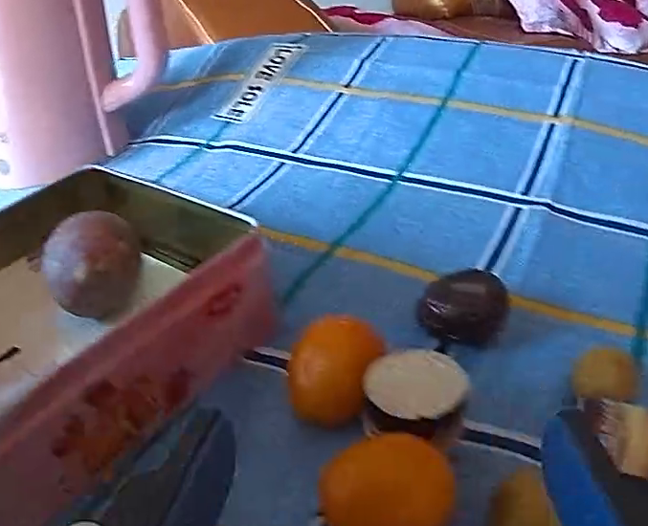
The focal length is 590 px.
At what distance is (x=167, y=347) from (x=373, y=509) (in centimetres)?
9.6

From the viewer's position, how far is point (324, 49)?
462 mm

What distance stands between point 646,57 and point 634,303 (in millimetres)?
2319

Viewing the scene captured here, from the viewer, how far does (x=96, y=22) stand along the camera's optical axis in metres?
0.401

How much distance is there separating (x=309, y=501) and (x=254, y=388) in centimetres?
5.8

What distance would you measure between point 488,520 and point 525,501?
0.050ft

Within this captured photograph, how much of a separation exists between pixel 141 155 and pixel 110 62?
3.21 inches

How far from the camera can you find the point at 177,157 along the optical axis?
42.0cm

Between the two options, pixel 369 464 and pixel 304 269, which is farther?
pixel 304 269

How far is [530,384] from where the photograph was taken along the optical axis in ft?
0.695

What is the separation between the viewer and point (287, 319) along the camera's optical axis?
10.18 inches

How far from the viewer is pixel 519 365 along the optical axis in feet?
0.728

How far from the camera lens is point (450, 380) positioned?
0.597 ft

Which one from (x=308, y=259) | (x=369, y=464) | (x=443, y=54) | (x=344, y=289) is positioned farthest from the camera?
(x=443, y=54)

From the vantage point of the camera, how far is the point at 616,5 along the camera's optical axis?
7.162 feet

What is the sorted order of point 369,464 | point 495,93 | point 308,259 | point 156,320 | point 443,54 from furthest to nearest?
point 443,54 → point 495,93 → point 308,259 → point 156,320 → point 369,464

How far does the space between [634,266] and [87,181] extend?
0.975ft

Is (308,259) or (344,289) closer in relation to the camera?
(344,289)

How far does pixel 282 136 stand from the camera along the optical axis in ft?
1.331

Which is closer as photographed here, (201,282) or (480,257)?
(201,282)

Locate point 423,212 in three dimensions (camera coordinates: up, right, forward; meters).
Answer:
(0.028, 0.055, 0.320)

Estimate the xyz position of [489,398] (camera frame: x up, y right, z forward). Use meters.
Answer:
(-0.051, 0.061, 0.209)

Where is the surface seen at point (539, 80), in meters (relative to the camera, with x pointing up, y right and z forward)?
(0.128, 0.148, 0.375)
